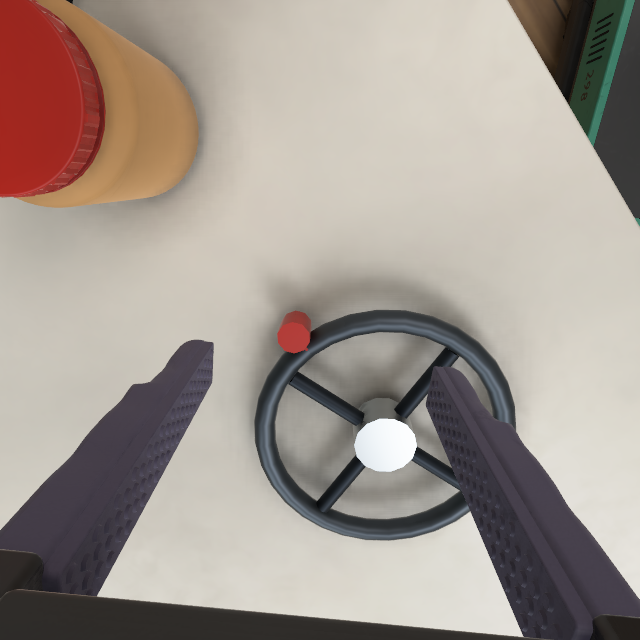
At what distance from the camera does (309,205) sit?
0.303 m

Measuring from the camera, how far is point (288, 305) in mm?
325

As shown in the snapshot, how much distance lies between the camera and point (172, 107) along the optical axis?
9.41 inches

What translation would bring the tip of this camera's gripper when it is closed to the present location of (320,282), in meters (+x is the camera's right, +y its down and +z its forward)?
(0.000, -0.047, 0.152)

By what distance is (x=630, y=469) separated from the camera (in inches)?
14.14

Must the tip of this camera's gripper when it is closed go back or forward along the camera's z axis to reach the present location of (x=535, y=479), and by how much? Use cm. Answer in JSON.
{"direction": "back", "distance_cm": 6.3}

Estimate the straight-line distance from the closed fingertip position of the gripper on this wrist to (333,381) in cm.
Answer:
17.8

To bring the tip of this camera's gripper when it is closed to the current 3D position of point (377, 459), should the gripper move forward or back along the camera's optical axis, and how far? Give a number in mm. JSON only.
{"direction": "forward", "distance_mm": 151}

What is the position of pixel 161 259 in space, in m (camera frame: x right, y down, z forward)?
(-0.113, -0.043, 0.317)

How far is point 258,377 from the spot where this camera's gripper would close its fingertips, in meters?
0.185

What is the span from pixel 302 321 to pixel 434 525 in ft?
0.631

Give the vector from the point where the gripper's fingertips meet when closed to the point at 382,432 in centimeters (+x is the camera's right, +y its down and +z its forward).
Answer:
(4.3, 5.8, 14.4)

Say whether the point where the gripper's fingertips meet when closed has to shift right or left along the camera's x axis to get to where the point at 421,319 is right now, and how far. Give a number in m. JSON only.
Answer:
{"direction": "right", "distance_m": 0.066}

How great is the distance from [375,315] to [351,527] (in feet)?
0.571

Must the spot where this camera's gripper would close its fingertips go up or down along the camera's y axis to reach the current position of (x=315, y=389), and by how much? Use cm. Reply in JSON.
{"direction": "down", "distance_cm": 2.9}

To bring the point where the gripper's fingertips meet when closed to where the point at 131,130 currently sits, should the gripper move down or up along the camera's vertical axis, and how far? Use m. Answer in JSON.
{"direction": "up", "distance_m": 0.104}

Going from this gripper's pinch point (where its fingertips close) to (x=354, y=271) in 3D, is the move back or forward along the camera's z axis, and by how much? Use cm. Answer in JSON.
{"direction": "forward", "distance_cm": 14.9}

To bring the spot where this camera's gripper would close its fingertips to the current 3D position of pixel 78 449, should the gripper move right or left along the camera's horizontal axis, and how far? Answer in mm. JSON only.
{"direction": "left", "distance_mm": 53}

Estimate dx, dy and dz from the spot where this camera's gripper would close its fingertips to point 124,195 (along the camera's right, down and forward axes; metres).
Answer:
(-0.105, -0.086, 0.070)

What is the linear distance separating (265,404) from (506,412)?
169mm
